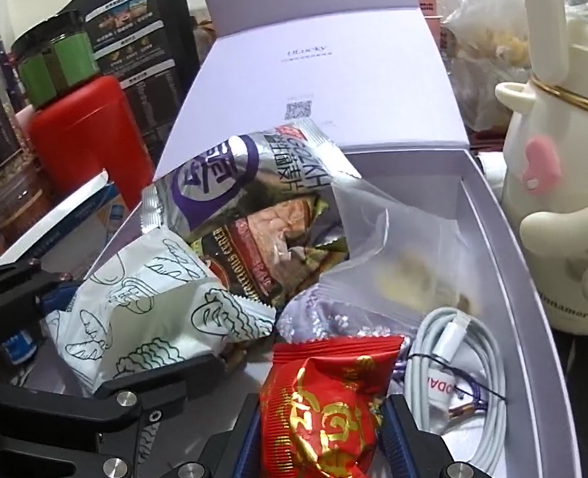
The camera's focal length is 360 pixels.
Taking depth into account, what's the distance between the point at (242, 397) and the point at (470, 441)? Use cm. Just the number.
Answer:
10.8
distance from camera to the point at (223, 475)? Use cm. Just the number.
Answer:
6.9
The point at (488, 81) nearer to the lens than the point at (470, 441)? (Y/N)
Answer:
N.
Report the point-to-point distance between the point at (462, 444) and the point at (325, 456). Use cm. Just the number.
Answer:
7.5
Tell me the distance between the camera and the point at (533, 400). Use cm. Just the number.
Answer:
9.3
